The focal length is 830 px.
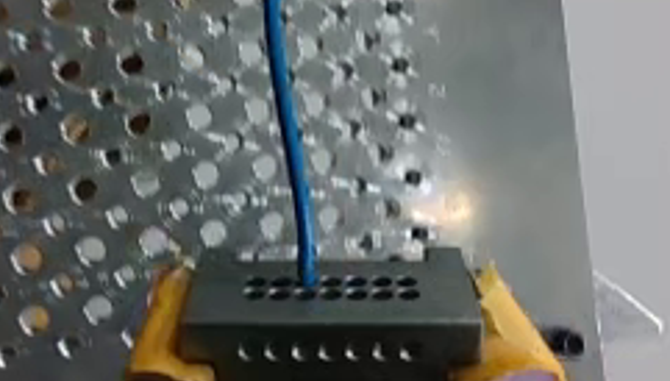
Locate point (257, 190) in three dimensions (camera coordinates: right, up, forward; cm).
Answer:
(-2.6, 0.0, 28.0)

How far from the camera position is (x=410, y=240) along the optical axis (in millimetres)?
291

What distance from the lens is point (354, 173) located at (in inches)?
11.28

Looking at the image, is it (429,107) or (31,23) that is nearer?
(31,23)

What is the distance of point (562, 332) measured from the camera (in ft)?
0.98

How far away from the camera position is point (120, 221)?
0.27m

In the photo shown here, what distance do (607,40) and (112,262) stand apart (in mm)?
202

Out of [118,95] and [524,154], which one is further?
[524,154]

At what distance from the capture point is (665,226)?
0.33 meters

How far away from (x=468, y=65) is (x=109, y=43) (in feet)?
0.40

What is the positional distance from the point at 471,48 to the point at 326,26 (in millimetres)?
52

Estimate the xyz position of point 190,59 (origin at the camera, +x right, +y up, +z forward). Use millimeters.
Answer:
(-48, 44, 277)

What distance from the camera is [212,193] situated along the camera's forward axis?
0.28 m

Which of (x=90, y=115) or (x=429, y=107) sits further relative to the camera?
(x=429, y=107)

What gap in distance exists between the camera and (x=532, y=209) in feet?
0.98

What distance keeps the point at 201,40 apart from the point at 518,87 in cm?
11.2

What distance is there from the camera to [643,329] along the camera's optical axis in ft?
1.07

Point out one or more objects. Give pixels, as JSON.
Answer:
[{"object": "connector", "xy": [332, 326]}, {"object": "blue cable", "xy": [282, 104]}]
